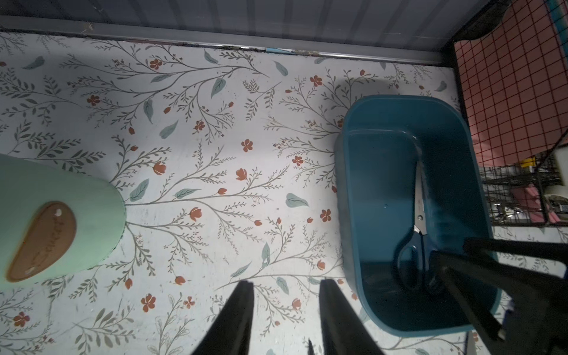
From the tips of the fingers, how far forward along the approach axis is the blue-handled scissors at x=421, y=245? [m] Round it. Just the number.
0.14
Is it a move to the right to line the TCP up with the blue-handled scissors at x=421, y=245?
Yep.
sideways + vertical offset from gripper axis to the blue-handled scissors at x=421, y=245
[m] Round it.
0.18 right; 0.11 down
